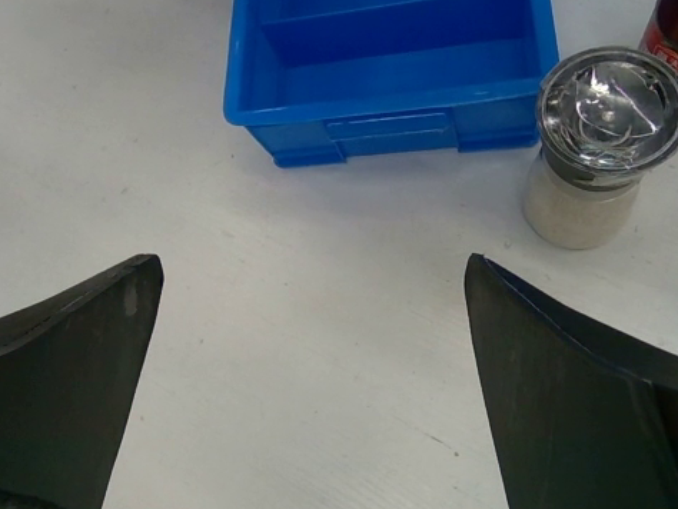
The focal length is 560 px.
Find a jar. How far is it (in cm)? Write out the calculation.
Pixel: (615, 116)
Endpoints: (538, 102), (641, 177)
Size in the image = √((641 − 538)² + (177 − 102)²) = 127 px
Real size ≈ 5.4 cm
Distance = focal length × real size ÷ size in the image = 560 × 5.4 ÷ 127 = 23.8 cm
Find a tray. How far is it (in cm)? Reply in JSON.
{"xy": [394, 30], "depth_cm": 39.9}
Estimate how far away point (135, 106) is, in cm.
48.1
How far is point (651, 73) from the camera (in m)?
0.240
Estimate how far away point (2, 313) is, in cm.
44.5
